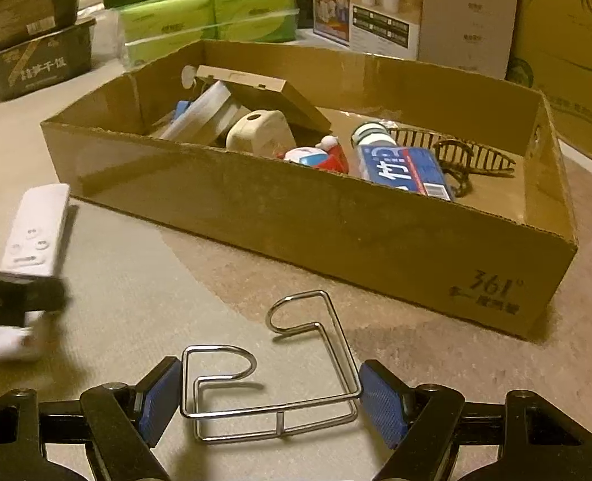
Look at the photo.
**Question:** As seen in the photo, which lies farther from the camera: the open cardboard box at x=386, y=249 or the surface at x=587, y=89?
**Answer:** The surface at x=587, y=89 is further.

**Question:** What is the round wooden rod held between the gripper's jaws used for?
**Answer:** It's a bent metal wire piece, not a wooden rod.

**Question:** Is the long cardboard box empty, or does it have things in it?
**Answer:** It has several small items in it.

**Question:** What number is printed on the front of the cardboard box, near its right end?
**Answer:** 361

**Question:** is the surface at x=71, y=306 closer than 10 inches to the camera
Answer yes or no.
**Answer:** yes

**Question:** Guess how far the surface at x=402, y=215 is from the lens. (Unit: inches)
**Answer:** I'd estimate 7.1 inches.

